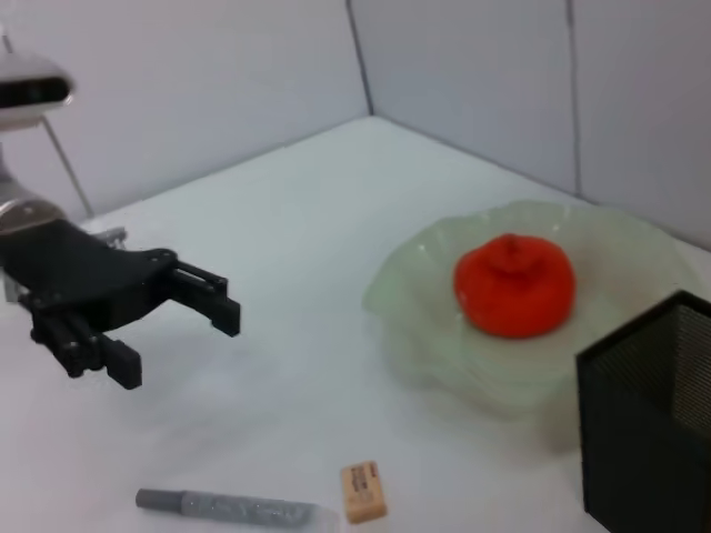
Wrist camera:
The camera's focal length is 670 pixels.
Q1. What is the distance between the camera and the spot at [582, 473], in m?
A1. 0.351 m.

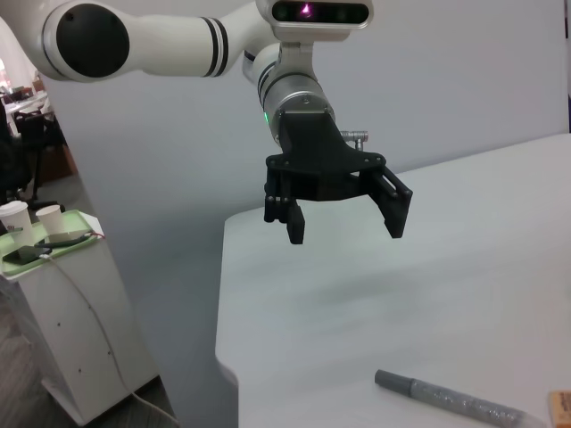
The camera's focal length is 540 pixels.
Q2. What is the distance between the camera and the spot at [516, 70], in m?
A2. 0.873 m.

